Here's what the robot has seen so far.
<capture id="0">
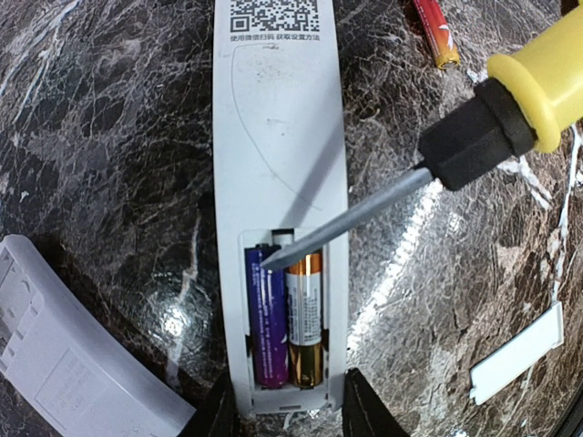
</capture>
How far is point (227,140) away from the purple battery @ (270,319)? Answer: Looks like 0.050m.
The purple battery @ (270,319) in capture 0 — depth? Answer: That's 0.084m.
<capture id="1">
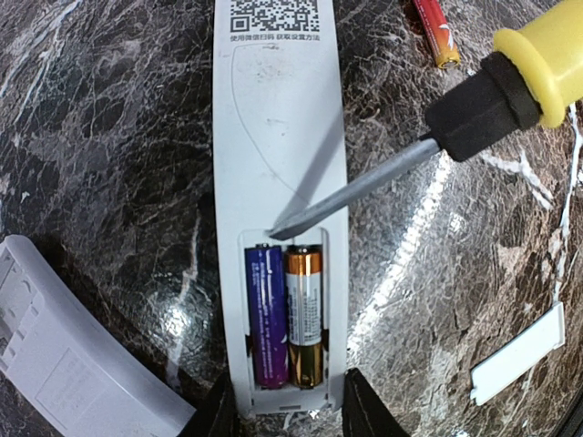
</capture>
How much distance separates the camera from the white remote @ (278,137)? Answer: Estimated at 0.079m.
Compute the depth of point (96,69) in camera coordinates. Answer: It's 0.098m away.
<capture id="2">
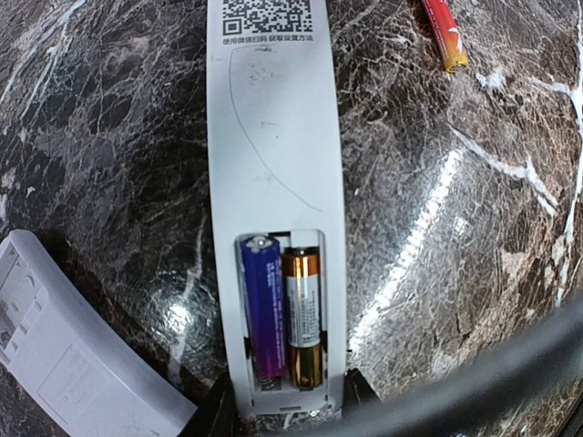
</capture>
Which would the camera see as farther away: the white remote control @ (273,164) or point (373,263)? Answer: Point (373,263) lies farther out.
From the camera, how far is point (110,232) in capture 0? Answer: 0.099m or so.
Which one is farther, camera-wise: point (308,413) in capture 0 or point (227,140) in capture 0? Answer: It would be point (308,413) in capture 0.
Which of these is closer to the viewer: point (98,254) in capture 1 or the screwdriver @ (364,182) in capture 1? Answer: The screwdriver @ (364,182) in capture 1 is nearer.
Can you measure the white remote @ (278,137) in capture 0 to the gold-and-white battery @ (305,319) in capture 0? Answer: Somewhere around 0.050m.
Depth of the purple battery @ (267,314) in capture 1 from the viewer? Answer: About 0.084m from the camera.
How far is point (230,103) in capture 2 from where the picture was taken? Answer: Somewhere near 0.078m.
